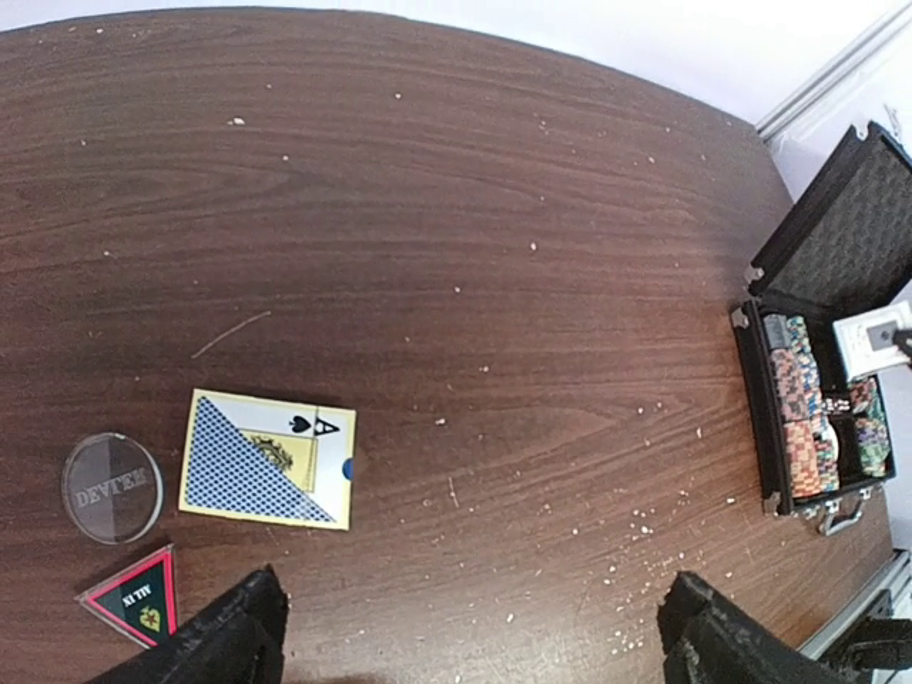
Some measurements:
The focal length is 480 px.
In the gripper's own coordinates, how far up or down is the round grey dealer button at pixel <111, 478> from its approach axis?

It's 60mm down in the gripper's frame.

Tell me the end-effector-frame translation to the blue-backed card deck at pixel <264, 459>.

Shift 109mm left, 58mm down and 124mm forward.

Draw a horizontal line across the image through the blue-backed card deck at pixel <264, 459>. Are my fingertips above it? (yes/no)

No.

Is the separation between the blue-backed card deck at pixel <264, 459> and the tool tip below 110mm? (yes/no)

no

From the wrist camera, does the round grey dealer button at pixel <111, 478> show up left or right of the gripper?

My answer: left.

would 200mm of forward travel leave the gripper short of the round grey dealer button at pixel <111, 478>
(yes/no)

no

